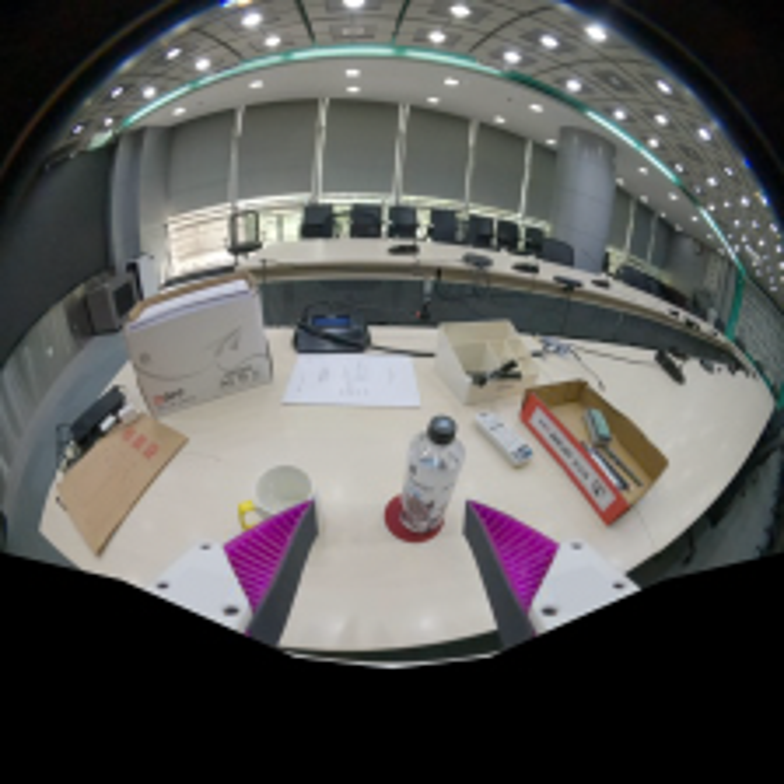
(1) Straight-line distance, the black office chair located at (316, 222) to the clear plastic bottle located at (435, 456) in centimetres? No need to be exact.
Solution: 485
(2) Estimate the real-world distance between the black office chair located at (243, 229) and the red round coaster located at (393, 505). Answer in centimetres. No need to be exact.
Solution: 510
